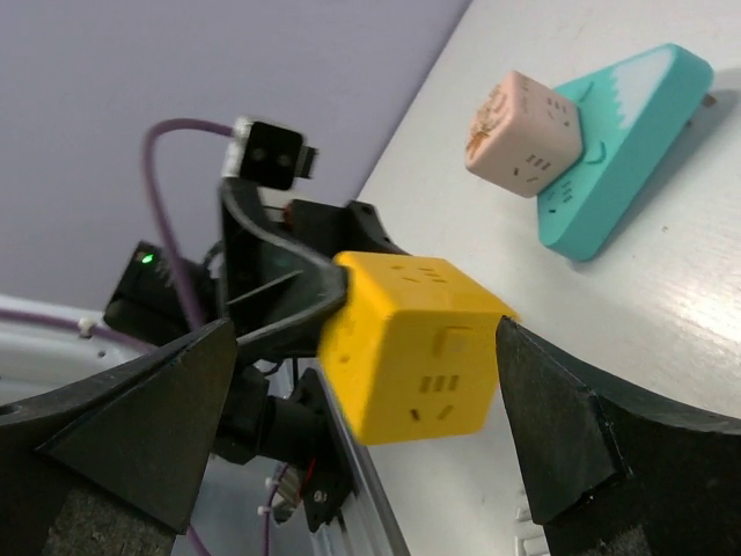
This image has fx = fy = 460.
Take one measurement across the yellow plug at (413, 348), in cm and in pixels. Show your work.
Real span ≈ 8.2 cm
Edge pixels: (396, 441), (430, 258)
Span in pixels = √((430 − 396)² + (441 − 258)²) = 186 px
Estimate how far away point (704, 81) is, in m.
0.256
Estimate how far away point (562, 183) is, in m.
0.307
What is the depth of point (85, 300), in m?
0.660
